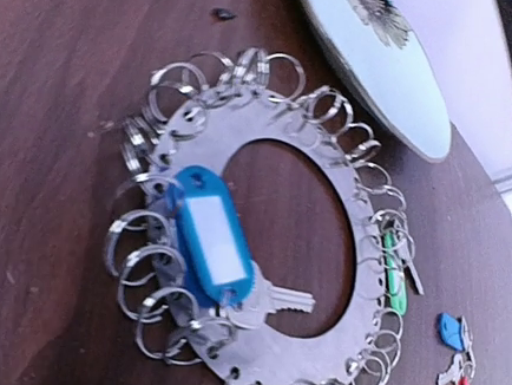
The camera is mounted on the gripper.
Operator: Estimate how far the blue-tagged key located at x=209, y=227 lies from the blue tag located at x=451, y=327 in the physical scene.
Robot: 22 centimetres
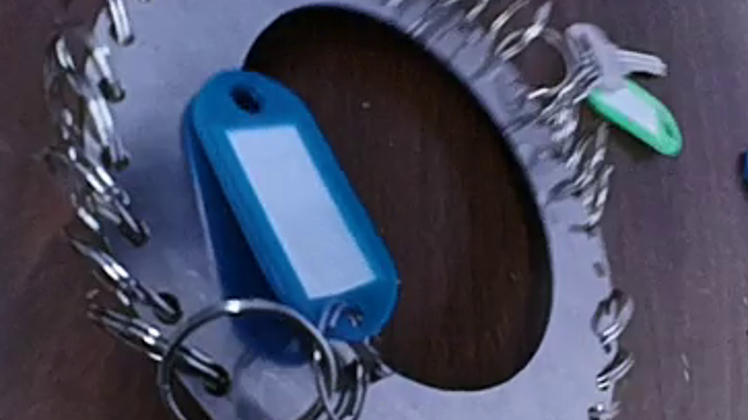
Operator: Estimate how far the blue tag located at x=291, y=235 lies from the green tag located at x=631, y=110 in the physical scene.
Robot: 14 centimetres
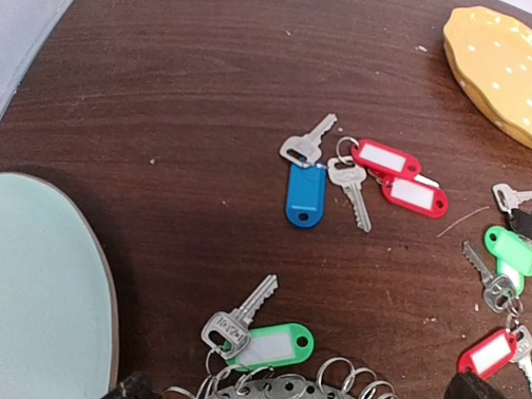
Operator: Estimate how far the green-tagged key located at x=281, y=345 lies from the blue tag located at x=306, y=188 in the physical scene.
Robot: 10 centimetres
